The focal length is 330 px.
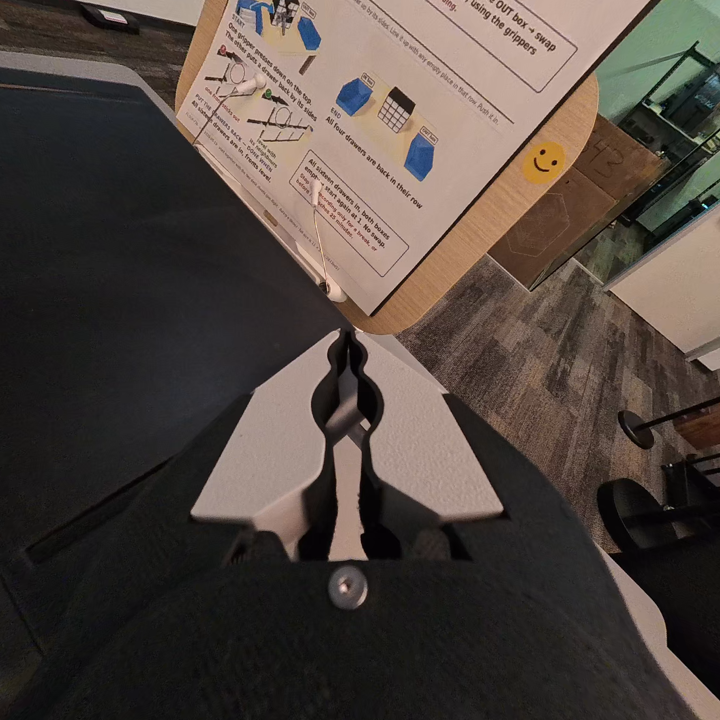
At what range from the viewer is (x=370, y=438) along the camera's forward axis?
3.19 inches

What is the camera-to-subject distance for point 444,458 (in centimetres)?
7.6

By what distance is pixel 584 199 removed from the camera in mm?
2030

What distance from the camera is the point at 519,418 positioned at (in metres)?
1.64

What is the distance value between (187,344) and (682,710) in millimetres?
149

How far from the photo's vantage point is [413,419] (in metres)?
0.09

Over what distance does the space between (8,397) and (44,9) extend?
10.350ft

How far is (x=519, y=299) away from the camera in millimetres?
2343

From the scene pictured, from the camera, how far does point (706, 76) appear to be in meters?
4.25

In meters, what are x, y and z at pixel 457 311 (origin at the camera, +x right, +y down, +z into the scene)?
(0.583, -0.289, 1.936)

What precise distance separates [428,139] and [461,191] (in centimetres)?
4.6

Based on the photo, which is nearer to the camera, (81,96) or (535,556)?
(535,556)

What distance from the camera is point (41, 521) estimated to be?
85mm

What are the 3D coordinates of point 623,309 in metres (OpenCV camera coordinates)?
(2.483, -0.479, 3.115)

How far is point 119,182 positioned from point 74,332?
0.300 feet

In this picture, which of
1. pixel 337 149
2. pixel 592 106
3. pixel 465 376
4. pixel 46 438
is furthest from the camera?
pixel 465 376

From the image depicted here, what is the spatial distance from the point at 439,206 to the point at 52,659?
0.921 ft

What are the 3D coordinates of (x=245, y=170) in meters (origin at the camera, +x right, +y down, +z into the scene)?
(-0.107, -0.180, 0.308)

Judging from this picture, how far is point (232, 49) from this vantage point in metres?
0.29

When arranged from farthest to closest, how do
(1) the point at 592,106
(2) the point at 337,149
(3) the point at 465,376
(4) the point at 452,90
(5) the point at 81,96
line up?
1. (3) the point at 465,376
2. (2) the point at 337,149
3. (4) the point at 452,90
4. (1) the point at 592,106
5. (5) the point at 81,96

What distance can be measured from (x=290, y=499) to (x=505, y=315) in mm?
2304

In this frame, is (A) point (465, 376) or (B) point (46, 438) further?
(A) point (465, 376)

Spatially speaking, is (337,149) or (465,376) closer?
(337,149)
